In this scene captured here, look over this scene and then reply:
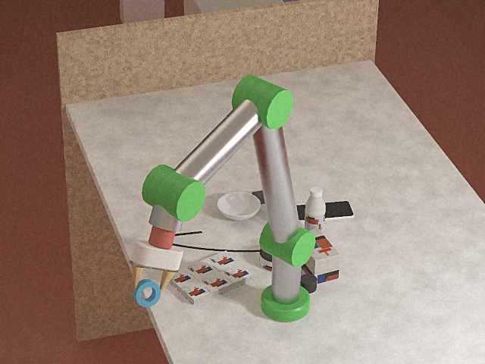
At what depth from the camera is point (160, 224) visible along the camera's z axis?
2.905 m

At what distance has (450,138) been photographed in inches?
224.22

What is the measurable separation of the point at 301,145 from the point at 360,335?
0.813 metres

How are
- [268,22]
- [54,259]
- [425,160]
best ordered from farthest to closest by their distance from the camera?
[54,259]
[268,22]
[425,160]

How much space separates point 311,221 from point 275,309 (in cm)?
30.9

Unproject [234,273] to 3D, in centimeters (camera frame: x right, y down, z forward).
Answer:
(-1.9, 21.7, 349.9)

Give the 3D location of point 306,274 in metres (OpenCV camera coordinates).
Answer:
(0.152, 0.218, 3.482)

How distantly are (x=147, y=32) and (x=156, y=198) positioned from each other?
131.4cm

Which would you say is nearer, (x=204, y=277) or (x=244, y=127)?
(x=244, y=127)

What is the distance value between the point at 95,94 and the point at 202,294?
0.972 meters

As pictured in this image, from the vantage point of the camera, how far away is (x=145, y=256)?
290.8 cm

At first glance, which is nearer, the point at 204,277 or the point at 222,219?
the point at 204,277

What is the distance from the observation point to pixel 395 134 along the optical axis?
4.061 meters

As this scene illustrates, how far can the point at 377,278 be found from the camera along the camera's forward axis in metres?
3.518

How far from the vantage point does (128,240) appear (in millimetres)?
3638

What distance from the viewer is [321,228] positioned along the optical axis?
3.602m

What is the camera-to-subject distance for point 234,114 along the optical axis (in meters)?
2.978
